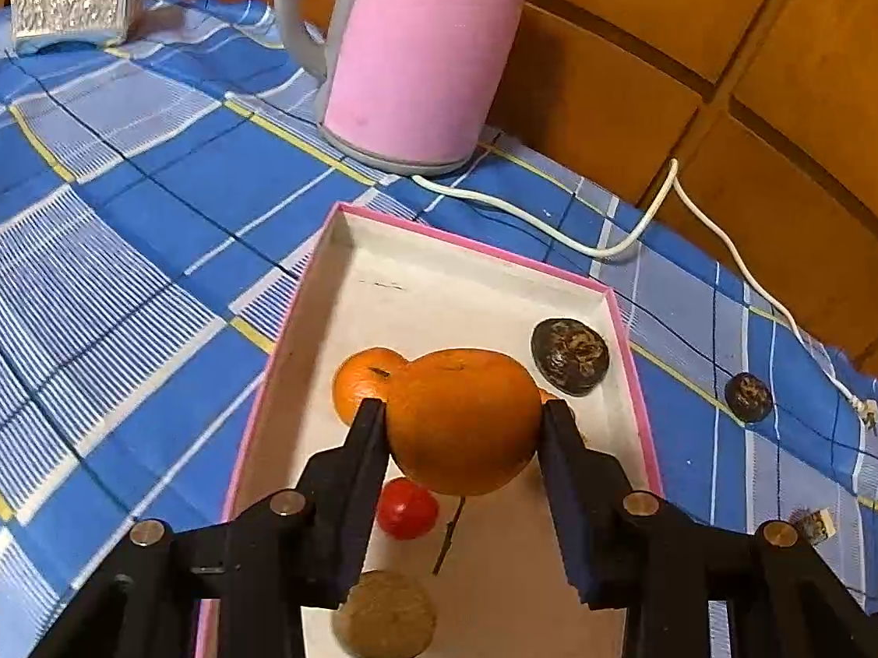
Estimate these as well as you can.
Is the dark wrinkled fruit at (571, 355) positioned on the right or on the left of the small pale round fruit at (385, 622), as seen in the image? Right
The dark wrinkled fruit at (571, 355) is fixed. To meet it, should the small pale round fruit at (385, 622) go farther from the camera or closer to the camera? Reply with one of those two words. Farther
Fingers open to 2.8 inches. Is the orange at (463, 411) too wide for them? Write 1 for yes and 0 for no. 0
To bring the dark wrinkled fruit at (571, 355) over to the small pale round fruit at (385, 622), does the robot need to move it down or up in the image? Down
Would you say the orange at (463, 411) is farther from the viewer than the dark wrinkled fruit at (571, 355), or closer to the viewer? Closer
